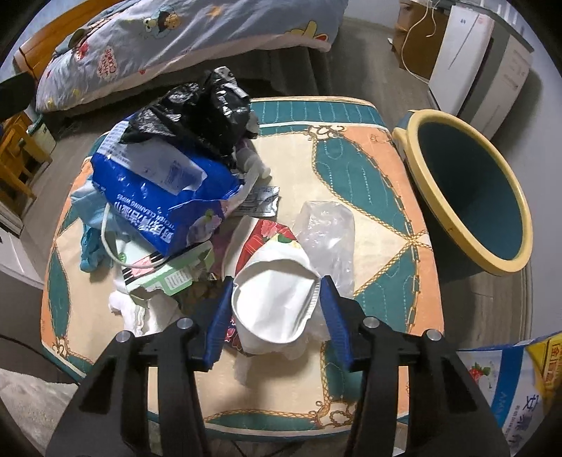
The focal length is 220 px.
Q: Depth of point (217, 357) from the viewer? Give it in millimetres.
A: 73 mm
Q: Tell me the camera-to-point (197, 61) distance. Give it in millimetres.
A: 398 mm
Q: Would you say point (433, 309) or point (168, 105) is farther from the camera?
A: Point (433, 309)
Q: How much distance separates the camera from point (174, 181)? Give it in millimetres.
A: 143 mm
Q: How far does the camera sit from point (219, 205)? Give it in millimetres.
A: 141 mm
